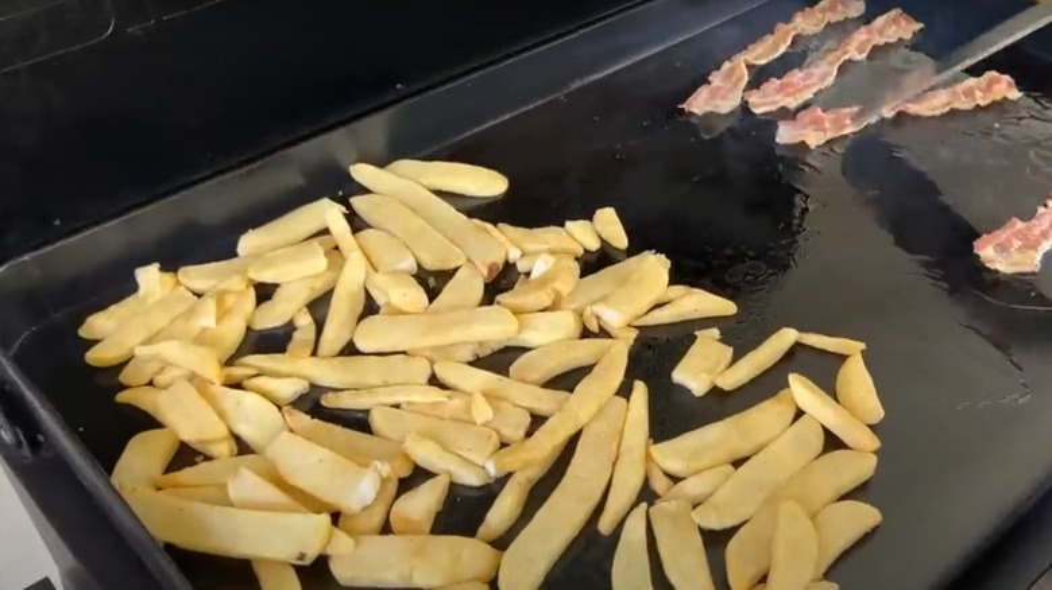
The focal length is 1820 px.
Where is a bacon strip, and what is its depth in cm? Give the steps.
Position in the image: (917, 107)
Edges: (774, 136), (1014, 85)
Size in the image = sqrt((1014 - 774)^2 + (136 - 85)^2) = 245 px
Physical size ≈ 17.0 cm
Distance = focal length * physical size / size in the image = 1820 * 17.0 / 245 = 126.3 cm
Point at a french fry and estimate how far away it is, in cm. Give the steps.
Position in the image: (231, 528)
Edges: (128, 504), (325, 542)
Size in the image = sqrt((325 - 128)^2 + (542 - 504)^2) = 201 px
Physical size ≈ 10.0 cm
Distance = focal length * physical size / size in the image = 1820 * 10.0 / 201 = 90.5 cm
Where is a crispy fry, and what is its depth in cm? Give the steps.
Position in the image: (344, 369)
Edges: (238, 363), (430, 373)
Size in the image = sqrt((430 - 238)^2 + (373 - 363)^2) = 192 px
Physical size ≈ 10.7 cm
Distance = focal length * physical size / size in the image = 1820 * 10.7 / 192 = 101.4 cm
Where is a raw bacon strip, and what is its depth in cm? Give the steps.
Position in the image: (831, 63)
Edges: (750, 108), (911, 16)
Size in the image = sqrt((911 - 750)^2 + (108 - 16)^2) = 185 px
Physical size ≈ 13.1 cm
Distance = focal length * physical size / size in the image = 1820 * 13.1 / 185 = 128.9 cm
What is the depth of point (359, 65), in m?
1.131
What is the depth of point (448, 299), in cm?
105.3
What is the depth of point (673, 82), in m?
1.281
